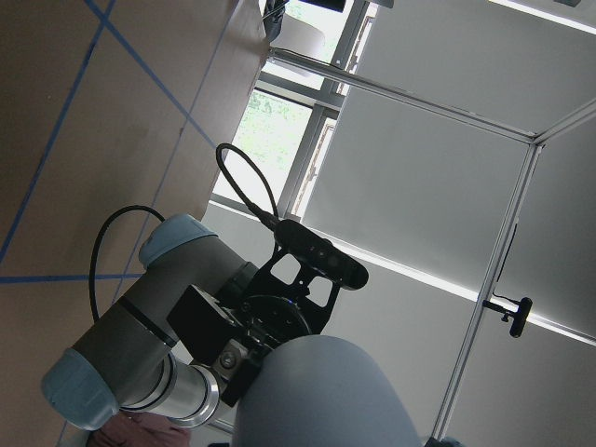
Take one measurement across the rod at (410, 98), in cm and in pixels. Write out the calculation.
Real span ~ 87.1 cm
Edges: (269, 51), (533, 139)
Span in pixels = sqrt((533 - 269)**2 + (139 - 51)**2) = 278 px
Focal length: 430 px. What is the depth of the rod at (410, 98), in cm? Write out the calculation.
Depth = focal length * real span / span in pixels = 430 * 87.1 / 278 = 134.7 cm
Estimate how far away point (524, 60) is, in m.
2.656
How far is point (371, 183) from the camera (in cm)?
261.1
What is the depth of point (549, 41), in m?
2.651
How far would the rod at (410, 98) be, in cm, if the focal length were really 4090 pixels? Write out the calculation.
Depth = focal length * real span / span in pixels = 4090 * 87.1 / 278 = 1281.4 cm
